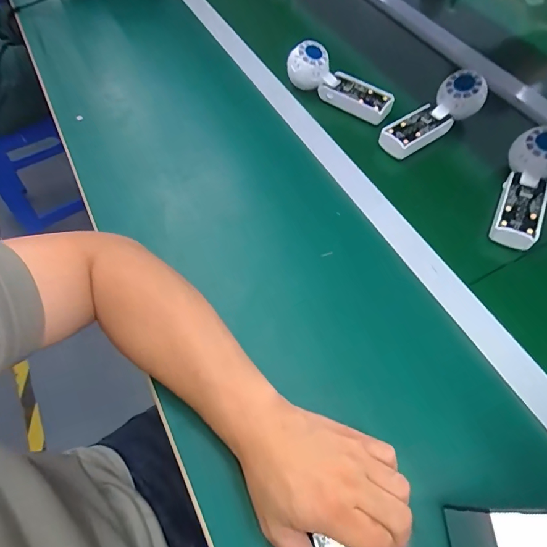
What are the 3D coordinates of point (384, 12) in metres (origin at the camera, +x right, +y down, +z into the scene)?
(0.386, -0.906, 1.275)

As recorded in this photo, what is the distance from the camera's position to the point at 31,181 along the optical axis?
131.9 centimetres

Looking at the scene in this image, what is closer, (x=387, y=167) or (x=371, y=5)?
(x=387, y=167)

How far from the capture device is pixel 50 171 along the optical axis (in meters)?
1.278

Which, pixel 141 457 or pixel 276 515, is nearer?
pixel 276 515

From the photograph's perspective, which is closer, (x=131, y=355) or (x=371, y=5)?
(x=131, y=355)

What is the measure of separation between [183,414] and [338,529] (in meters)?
0.152

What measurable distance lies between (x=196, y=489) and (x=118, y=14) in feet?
2.456

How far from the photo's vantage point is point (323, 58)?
54.5 centimetres

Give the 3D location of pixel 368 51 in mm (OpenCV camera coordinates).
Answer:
(362, -848, 1406)

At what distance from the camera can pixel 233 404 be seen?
0.286 metres

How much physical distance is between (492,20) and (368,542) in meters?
1.178

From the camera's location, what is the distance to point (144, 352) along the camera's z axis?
0.298m

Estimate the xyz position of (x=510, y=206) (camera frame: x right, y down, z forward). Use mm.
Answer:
(281, -80, 437)

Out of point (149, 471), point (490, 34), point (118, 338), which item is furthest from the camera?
point (490, 34)

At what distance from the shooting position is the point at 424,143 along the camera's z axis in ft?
1.684

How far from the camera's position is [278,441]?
27.6cm

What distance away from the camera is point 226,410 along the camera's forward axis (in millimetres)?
284

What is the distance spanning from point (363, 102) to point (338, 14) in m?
1.033

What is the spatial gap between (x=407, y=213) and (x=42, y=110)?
81.3cm

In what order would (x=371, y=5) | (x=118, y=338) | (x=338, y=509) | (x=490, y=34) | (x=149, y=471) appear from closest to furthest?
(x=338, y=509) < (x=118, y=338) < (x=149, y=471) < (x=490, y=34) < (x=371, y=5)

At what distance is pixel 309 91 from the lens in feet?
1.878

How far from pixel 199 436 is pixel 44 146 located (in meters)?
1.212
